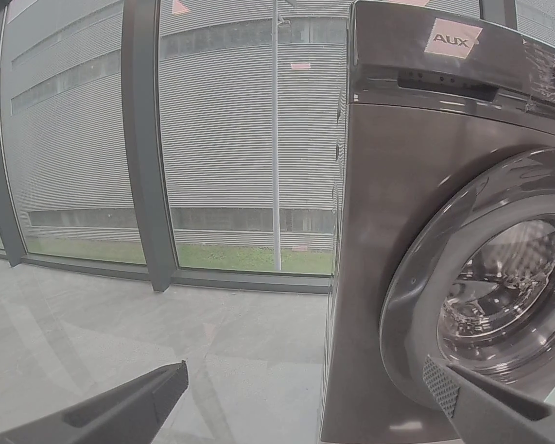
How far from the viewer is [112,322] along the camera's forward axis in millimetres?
920

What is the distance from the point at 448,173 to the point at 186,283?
47.22 inches

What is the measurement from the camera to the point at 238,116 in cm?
99.2

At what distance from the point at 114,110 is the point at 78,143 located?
0.321 m

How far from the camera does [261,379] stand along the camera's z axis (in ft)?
2.220

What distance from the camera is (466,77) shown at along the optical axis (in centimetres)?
20.3

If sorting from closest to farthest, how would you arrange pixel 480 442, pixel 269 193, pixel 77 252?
pixel 480 442 → pixel 269 193 → pixel 77 252

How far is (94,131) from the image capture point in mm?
1108

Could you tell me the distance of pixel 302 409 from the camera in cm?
57.3

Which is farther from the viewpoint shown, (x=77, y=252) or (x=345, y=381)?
(x=77, y=252)

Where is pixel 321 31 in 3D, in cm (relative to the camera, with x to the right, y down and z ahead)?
(15.5, -73.4, 83.1)

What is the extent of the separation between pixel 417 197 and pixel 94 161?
1.460 m

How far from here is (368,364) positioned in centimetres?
35.4

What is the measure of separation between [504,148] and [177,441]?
0.862 m

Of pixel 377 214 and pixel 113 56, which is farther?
pixel 113 56

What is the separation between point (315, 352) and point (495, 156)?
29.84 inches

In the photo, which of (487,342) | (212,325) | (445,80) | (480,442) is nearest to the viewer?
(480,442)

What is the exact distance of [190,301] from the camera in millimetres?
1075

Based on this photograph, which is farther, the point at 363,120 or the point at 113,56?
the point at 113,56

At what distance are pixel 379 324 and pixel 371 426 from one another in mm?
327

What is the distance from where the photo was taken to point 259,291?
1.138 m

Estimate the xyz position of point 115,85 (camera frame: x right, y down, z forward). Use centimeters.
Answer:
(-76.9, -64.9, 101.6)

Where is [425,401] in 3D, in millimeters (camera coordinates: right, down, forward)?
(248, 304, 323)
